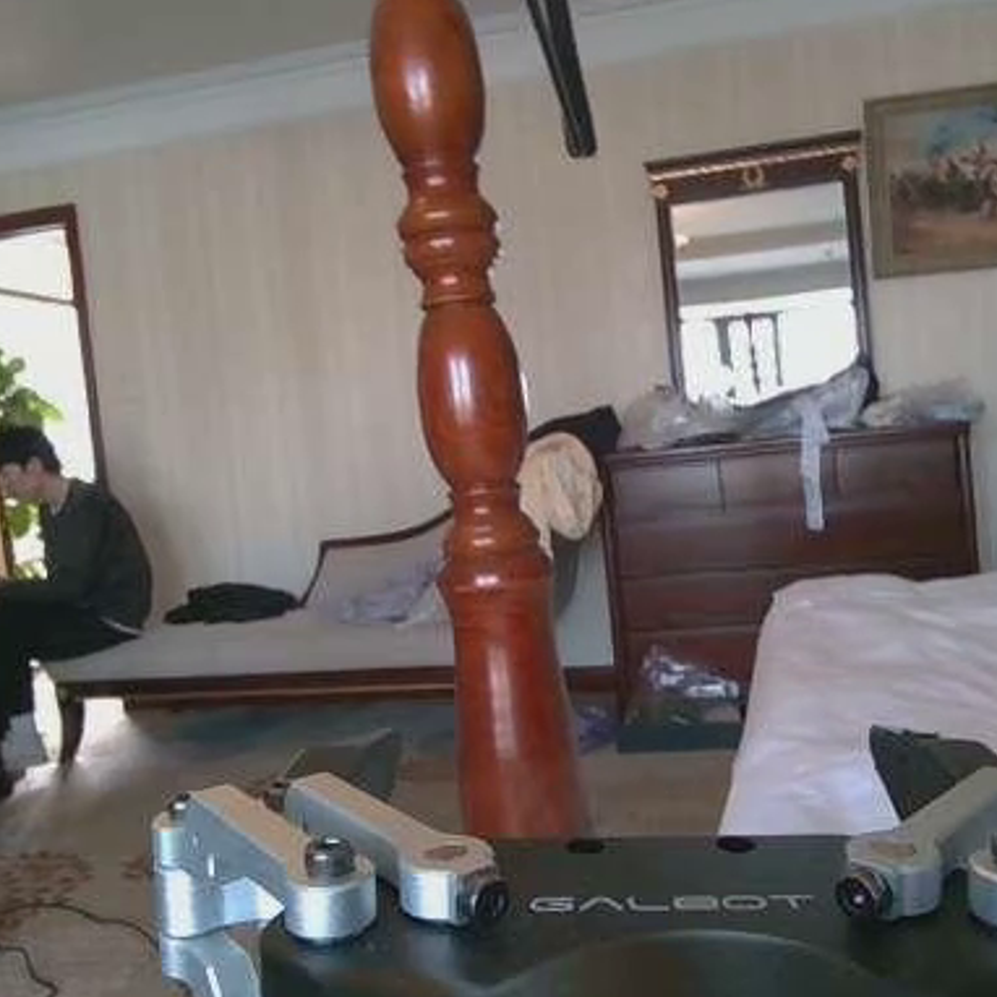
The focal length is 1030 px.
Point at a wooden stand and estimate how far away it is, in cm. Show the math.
Location: (518, 771)
Opposite edges: (419, 359), (512, 346)
Apparent span = sqrt((512 - 419)**2 + (359 - 346)**2) = 94 px
True span ~ 6.8 cm
Distance = focal length * true span / apparent span = 1030 * 6.8 / 94 = 74.5 cm
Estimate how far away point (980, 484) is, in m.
3.616
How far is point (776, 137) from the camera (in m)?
3.663
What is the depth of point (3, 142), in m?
4.299
